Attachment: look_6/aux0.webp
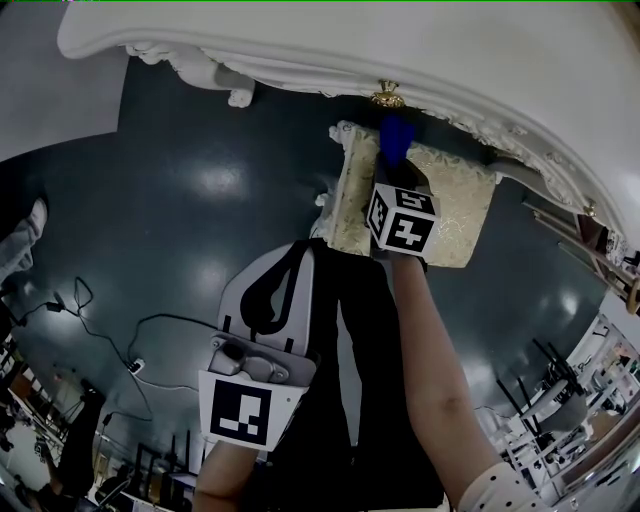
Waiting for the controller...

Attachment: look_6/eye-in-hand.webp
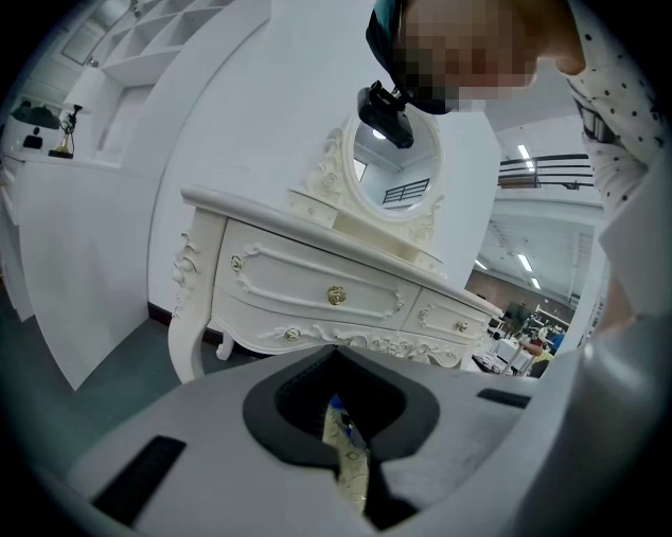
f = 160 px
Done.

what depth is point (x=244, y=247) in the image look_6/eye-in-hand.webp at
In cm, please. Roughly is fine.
roughly 21 centimeters
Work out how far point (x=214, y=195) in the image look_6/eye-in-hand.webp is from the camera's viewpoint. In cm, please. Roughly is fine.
roughly 18 centimeters
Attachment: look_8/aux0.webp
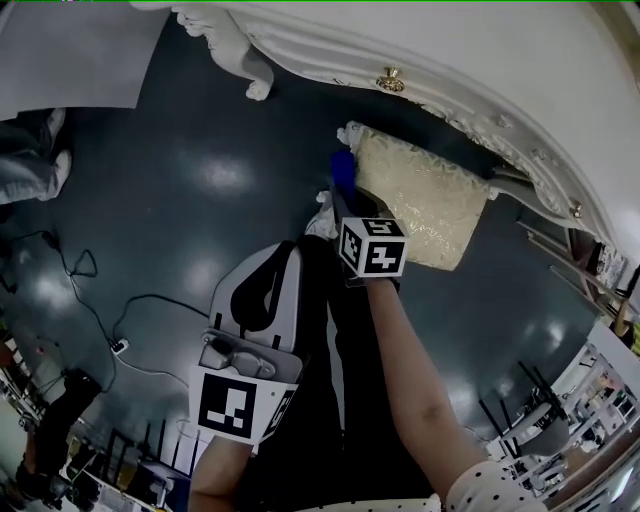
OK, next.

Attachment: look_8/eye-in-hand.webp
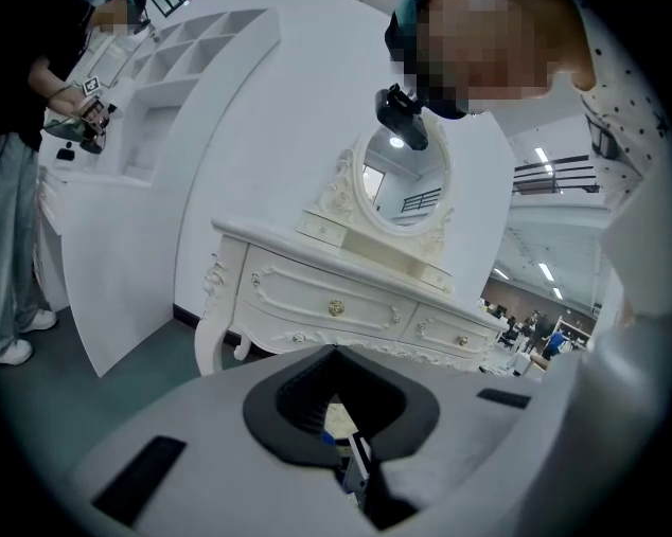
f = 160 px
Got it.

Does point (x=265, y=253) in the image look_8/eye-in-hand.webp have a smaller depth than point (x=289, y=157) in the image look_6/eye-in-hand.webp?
yep
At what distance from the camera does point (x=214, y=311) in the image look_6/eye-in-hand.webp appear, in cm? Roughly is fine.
roughly 25 centimeters
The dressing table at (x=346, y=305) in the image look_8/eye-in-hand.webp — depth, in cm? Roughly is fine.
roughly 32 centimeters
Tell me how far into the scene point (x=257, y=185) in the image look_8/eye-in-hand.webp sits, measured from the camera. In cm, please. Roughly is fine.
roughly 64 centimeters
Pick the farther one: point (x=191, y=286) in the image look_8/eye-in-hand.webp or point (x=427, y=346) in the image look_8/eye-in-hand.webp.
point (x=191, y=286) in the image look_8/eye-in-hand.webp
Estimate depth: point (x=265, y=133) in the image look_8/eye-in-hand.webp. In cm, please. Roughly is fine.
roughly 58 centimeters
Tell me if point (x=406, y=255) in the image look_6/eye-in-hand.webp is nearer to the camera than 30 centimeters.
nope
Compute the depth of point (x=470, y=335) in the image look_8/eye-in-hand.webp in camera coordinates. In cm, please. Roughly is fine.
roughly 38 centimeters
